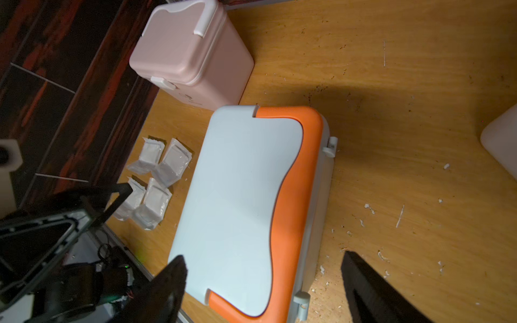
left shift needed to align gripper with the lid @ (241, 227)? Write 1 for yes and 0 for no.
1

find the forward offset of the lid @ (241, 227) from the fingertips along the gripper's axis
2.9 in

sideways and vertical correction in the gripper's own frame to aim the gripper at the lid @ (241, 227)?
left by 0.9 in, down by 2.0 in

